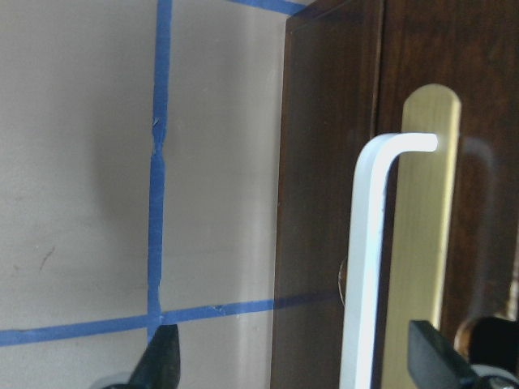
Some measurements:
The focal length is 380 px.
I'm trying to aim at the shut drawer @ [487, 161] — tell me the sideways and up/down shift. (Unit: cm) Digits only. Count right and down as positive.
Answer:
(+7.6, -7.2)
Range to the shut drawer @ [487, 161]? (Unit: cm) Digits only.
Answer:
14.7
